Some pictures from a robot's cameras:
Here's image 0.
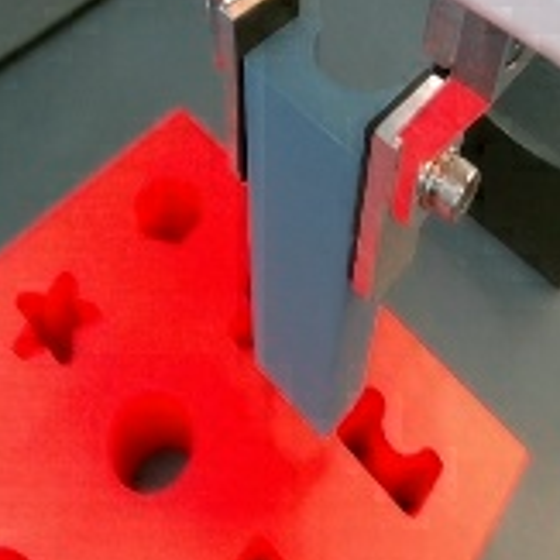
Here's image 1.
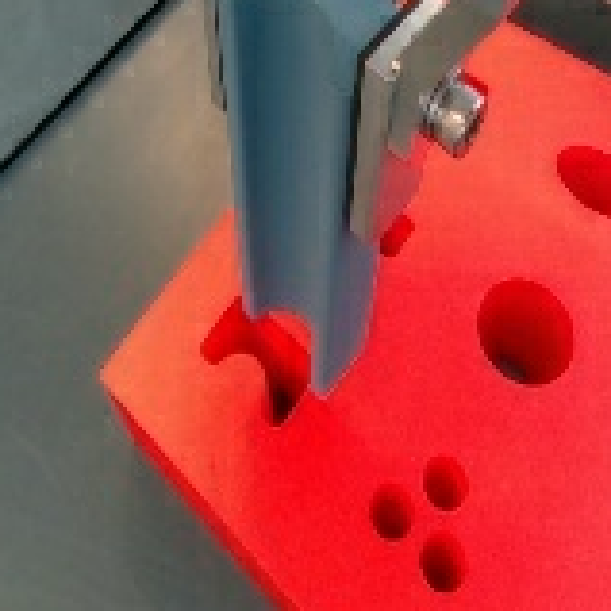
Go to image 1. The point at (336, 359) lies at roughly 17.8 centimetres from the camera.
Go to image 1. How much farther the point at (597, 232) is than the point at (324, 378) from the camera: 6.2 centimetres.
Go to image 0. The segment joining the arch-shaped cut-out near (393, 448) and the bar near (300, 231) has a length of 11.7 centimetres.
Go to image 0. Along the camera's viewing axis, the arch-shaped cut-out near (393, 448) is 22.8 centimetres out.
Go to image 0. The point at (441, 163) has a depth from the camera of 10.7 centimetres.
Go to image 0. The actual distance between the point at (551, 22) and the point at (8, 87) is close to 38.8 centimetres.
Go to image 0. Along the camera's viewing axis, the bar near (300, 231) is 13.9 centimetres out.
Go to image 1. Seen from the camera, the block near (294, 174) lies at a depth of 15.0 centimetres.
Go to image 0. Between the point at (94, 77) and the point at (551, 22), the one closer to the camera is the point at (551, 22).
